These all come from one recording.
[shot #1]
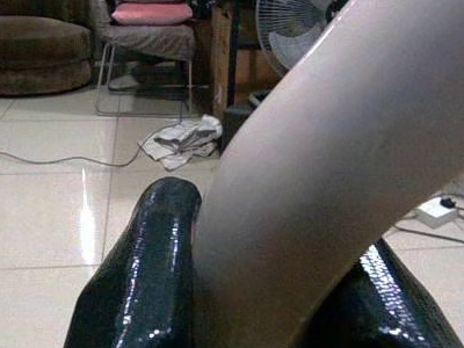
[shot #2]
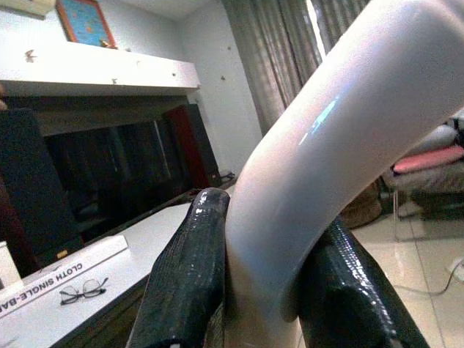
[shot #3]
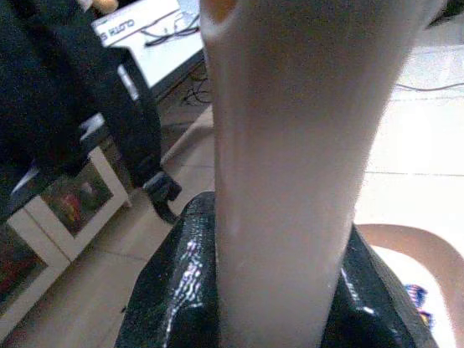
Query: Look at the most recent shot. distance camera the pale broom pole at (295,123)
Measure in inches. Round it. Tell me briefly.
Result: 2 in, roughly.
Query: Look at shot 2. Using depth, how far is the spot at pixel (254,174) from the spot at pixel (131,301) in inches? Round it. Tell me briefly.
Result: They're about 33 in apart.
